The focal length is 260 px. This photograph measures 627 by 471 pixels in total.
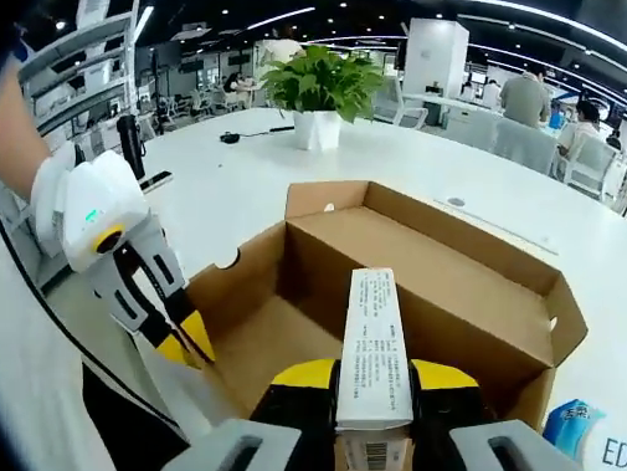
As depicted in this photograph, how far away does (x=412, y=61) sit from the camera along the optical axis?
4241 millimetres

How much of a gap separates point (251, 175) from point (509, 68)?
6.302m

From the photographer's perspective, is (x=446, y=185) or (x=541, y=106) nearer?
(x=446, y=185)

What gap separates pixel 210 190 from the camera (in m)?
0.589

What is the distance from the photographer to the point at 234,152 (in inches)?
32.64

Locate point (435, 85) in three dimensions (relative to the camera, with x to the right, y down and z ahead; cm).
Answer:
(224.6, -303.4, 416.7)

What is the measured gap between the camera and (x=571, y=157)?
4.340 feet

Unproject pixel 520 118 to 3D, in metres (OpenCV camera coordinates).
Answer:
(1.858, -1.147, 1.698)

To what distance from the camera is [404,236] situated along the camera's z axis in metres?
0.305

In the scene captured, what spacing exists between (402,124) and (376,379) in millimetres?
2720

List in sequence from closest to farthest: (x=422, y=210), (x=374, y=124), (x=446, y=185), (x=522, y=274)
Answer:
(x=522, y=274)
(x=422, y=210)
(x=446, y=185)
(x=374, y=124)

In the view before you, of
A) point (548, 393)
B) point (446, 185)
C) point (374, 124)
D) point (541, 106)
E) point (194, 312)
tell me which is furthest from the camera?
point (541, 106)

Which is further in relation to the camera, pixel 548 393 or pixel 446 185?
pixel 446 185

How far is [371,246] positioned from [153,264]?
20.5 cm

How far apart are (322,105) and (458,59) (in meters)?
5.215

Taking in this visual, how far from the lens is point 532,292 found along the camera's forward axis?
0.225m

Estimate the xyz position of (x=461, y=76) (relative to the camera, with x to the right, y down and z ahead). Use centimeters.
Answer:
(285.0, -337.6, 405.5)

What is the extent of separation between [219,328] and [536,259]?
1.230 ft

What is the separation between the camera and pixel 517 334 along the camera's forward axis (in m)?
0.151

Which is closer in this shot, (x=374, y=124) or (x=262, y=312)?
(x=262, y=312)

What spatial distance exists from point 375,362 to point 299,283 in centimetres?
20.8

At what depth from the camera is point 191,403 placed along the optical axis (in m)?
0.205

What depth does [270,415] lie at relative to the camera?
6.5 centimetres
